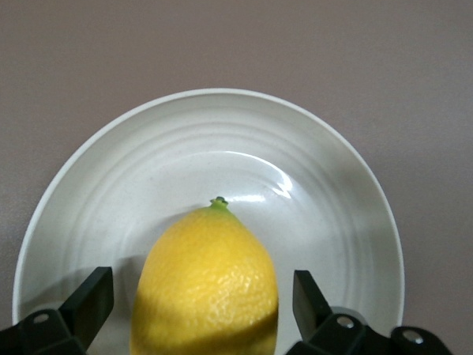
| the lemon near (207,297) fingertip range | 5.5 centimetres |
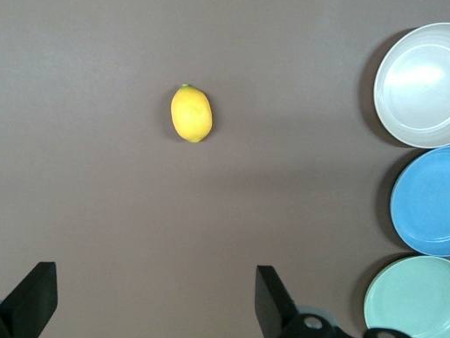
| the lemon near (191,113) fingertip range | 36.7 centimetres |
